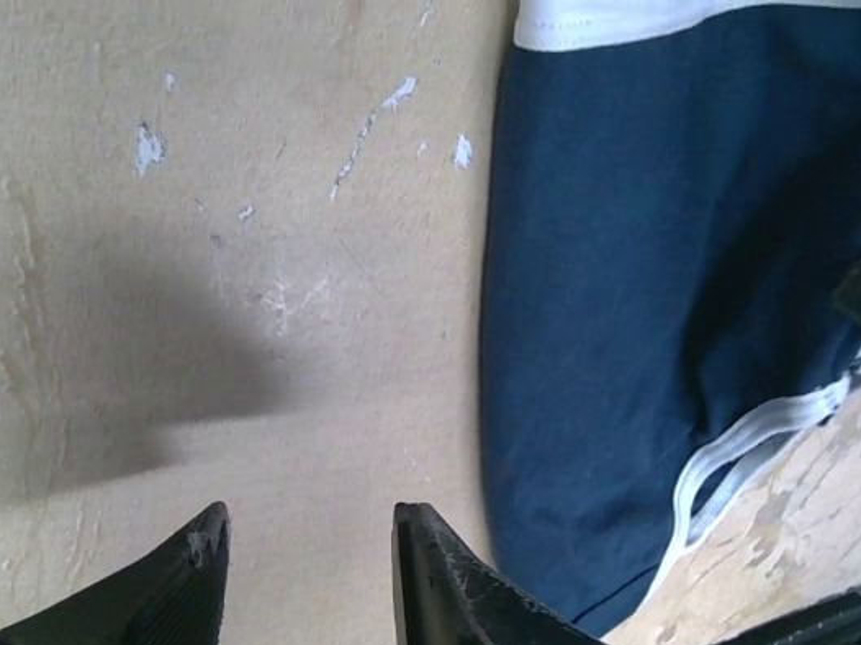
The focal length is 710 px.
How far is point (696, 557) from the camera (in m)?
0.313
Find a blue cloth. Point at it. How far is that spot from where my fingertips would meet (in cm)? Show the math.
Where the fingertips would meet: at (325, 519), depth ≈ 14.8 cm
Blue cloth: at (740, 151), depth ≈ 18.8 cm
Ahead = object depth − fingertip depth = 18.8 − 14.8 = 4.0 cm
Right of the fingertips ≈ 11.0 cm
Down from the fingertips ≈ -9.2 cm
Distance = √(ahead² + right² + down²) = √(4.0² + 11.0² + (-9.2)²) = 14.9 cm
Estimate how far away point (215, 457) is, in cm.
16.7
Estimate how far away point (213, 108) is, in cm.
13.2
